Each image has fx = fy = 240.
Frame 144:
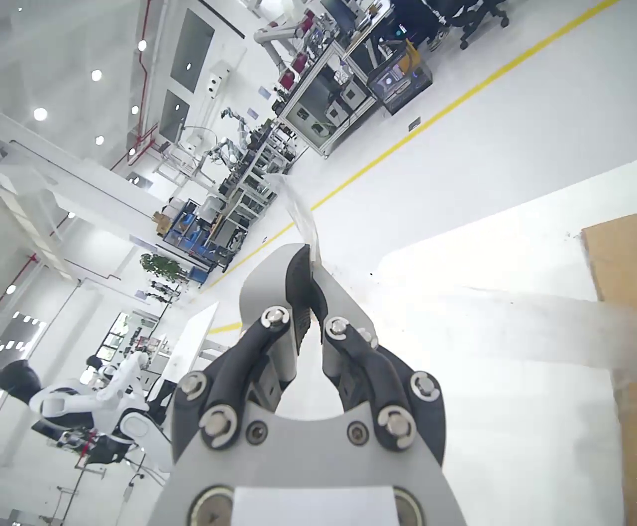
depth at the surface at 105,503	12.7 feet.
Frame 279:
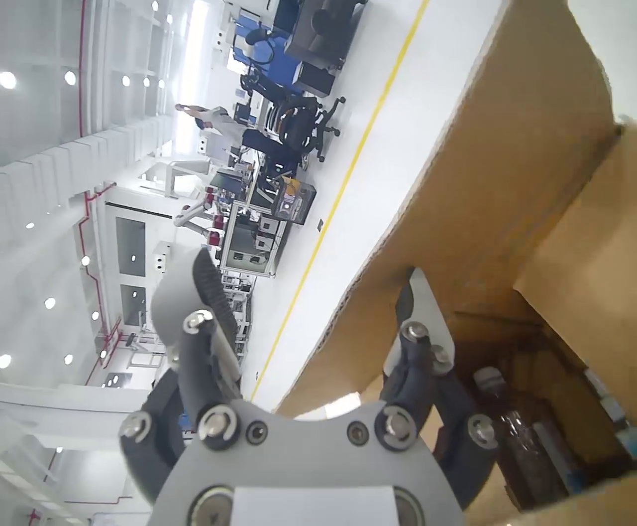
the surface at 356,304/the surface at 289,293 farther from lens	The surface at 289,293.
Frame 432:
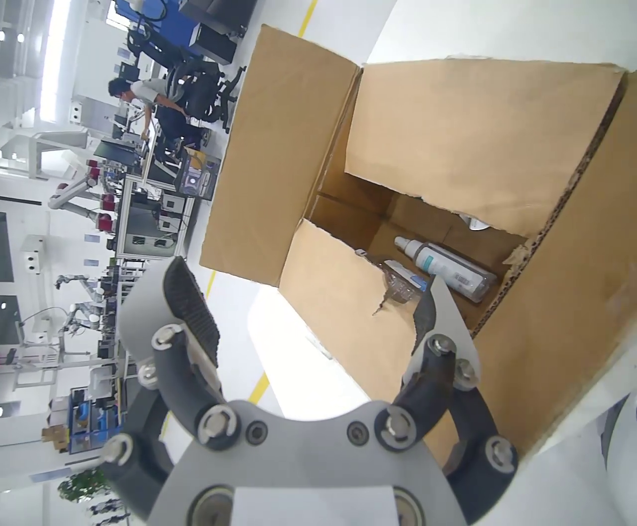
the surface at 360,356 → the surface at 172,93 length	9.7 feet.
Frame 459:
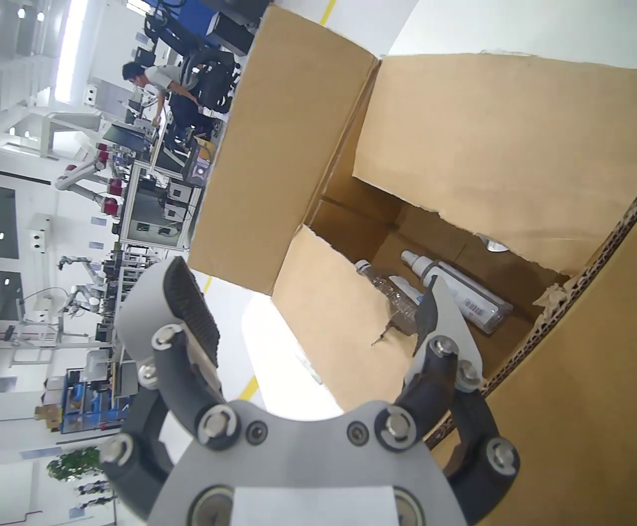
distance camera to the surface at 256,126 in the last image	0.8 feet.
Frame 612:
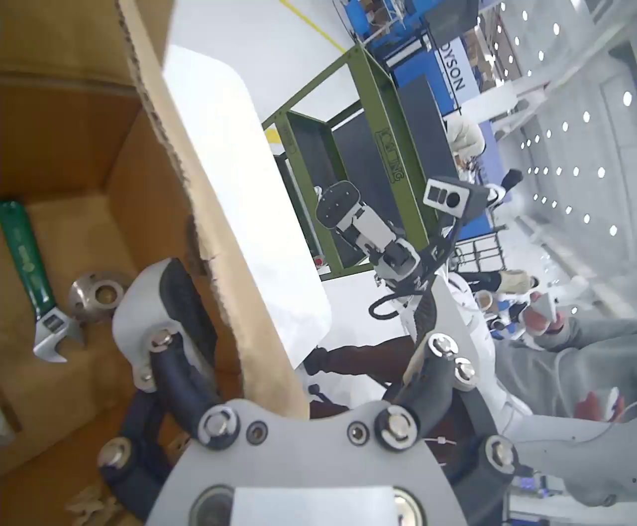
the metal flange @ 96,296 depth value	0.7 feet.
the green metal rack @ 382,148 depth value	2.3 feet.
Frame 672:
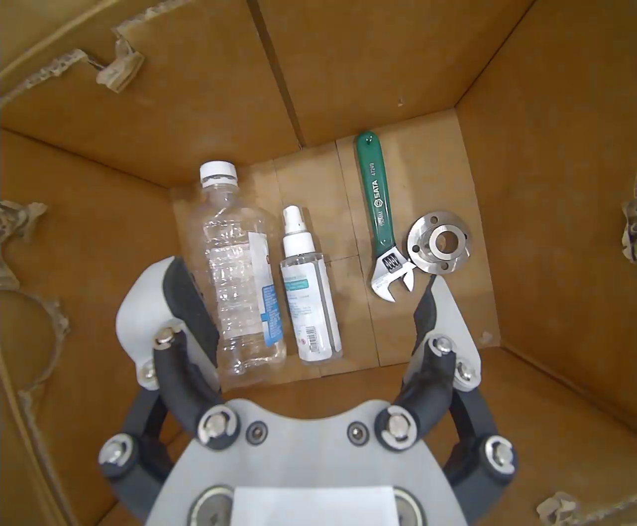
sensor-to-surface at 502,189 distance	0.6 feet.
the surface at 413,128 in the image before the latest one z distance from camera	4.0 feet.
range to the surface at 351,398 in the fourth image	0.7 feet.
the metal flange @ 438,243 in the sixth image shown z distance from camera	0.7 feet.
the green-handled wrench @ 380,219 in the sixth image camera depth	0.7 feet.
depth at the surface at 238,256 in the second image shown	12.4 feet.
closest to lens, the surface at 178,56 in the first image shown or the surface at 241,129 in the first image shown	The surface at 241,129 in the first image shown.
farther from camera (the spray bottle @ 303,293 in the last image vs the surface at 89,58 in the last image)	The spray bottle @ 303,293 in the last image.
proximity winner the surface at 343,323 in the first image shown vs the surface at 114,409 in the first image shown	The surface at 343,323 in the first image shown.
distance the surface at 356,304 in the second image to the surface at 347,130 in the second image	8.5 feet.
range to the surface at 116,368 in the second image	21.5 feet.
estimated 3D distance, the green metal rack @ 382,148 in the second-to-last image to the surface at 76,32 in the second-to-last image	2.4 feet.
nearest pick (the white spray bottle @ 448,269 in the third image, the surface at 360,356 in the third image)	The surface at 360,356 in the third image.
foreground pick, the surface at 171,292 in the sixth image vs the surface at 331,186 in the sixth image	The surface at 171,292 in the sixth image.
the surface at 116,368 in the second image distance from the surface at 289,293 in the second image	22.7 feet.
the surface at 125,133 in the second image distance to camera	16.7 feet.
